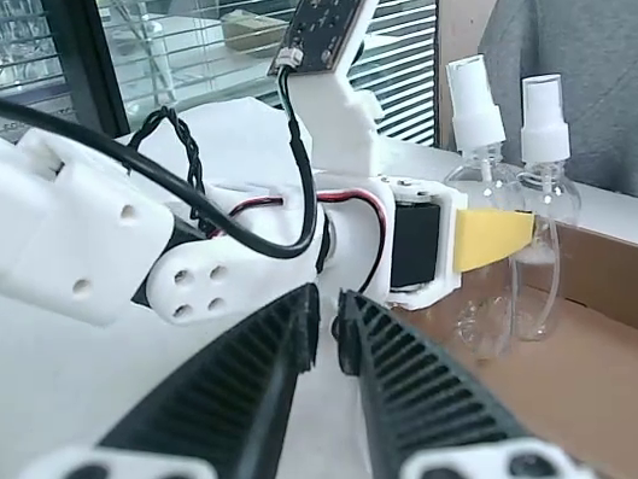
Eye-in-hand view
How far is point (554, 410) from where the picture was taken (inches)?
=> It's 10.9 inches away.
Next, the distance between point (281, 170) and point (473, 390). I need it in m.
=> That's roughly 0.532 metres.
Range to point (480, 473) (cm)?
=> About 7.7 centimetres from the camera.
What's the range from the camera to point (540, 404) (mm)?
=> Looks like 281 millimetres.
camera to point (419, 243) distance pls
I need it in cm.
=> I'd say 20.0 centimetres.
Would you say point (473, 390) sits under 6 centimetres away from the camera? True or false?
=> False
